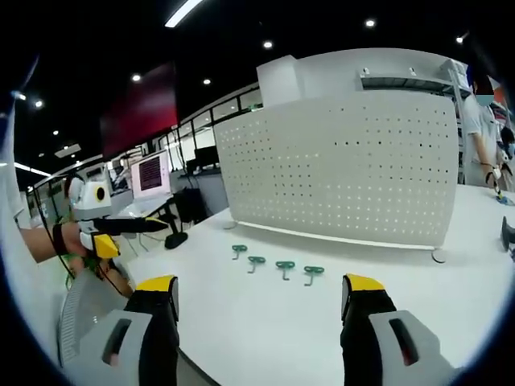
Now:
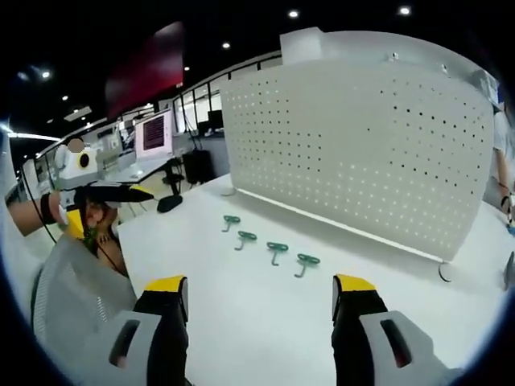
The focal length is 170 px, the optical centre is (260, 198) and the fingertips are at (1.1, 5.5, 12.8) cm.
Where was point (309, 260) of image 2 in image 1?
[315, 270]
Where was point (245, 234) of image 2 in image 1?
[255, 258]
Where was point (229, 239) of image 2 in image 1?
[240, 265]
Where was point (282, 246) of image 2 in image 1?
[289, 263]
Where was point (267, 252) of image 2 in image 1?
[277, 271]
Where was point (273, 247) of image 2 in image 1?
[281, 265]
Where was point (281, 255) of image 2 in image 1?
[289, 271]
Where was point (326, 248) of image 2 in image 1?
[327, 260]
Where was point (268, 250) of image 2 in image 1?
[277, 269]
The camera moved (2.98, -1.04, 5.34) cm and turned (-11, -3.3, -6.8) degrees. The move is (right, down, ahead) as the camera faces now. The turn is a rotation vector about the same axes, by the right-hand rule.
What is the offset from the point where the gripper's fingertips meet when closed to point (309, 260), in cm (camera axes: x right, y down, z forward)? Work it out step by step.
Same point in image 1: (315, 270)
Lens distortion: too large to triangulate
Depth ≈ 28.8 cm
Right of the camera ≈ 9.0 cm
Down from the camera ≈ 11.2 cm
From the fingertips = (right, down, depth) - fingertips = (9.0, 11.2, 28.8) - (1.1, 5.5, 12.8) = (7.9, 5.7, 16.0) cm
If I closed now, would that point be between the fingertips? no
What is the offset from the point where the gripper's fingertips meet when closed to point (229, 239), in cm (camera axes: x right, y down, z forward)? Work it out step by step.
Same point in image 1: (240, 265)
Lens distortion: small
With the camera's turn undone = (240, 265) rotated by (11, 3.3, 6.8) degrees = (245, 227)
Shift in x = 245 - 229 = 16 px
Pixels from centre = 245 - 260 = -15 px
Depth = (focal length * move right - pixels from centre * move ahead) / shift = (170 * 2.98 - (-15) * 5.34) / 16 = (506.6 - (-80.1)) / 16 = 586.7 / 16 = 36.7 cm
Right of the camera = (x - centre x) * depth / focal length = (229 - 260) * 36.7 / 170 = -6.7 cm
Down from the camera = (y - centre y) * depth / focal length = (239 - 198) * 36.7 / 170 = 8.9 cm
From the fingertips = (right, down, depth) - fingertips = (-6.7, 8.9, 36.7) - (1.1, 5.5, 12.8) = (-7.8, 3.4, 23.9) cm
If I closed now, would that point be between the fingertips? no
